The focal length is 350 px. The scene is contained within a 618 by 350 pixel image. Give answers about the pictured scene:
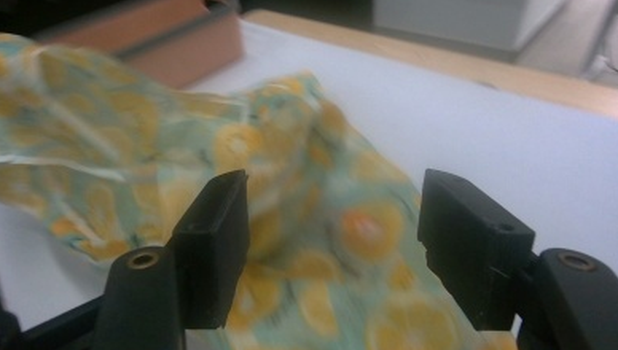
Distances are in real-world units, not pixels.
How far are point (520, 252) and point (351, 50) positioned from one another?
1.631 ft

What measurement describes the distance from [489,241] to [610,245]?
0.840 feet

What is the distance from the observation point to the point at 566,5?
79.68 inches

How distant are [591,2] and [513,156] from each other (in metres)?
2.413

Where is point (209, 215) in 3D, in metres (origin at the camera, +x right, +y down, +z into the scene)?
(-0.022, 0.009, 0.076)

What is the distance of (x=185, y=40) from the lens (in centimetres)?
47.2

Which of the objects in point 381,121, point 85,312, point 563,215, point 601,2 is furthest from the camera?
point 601,2

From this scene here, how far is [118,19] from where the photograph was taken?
542 mm

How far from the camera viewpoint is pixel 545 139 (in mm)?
336

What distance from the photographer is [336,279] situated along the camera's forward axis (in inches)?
9.45

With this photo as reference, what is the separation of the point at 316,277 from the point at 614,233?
0.727 ft

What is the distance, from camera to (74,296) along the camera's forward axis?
27.3 cm

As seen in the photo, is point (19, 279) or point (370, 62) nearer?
point (19, 279)

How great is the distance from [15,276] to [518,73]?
1.965 ft

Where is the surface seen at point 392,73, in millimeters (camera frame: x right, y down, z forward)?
(110, -133, 457)

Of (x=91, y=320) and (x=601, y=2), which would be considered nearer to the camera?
(x=91, y=320)

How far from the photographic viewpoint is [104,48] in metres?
0.545

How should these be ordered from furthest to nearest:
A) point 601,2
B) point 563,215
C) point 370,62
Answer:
point 601,2 → point 370,62 → point 563,215

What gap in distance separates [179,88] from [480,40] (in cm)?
172.1

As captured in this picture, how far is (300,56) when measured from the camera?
0.528 m

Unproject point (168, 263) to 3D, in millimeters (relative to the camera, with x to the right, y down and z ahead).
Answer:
(-27, 17, 65)

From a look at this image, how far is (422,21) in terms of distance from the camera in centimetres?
186.3
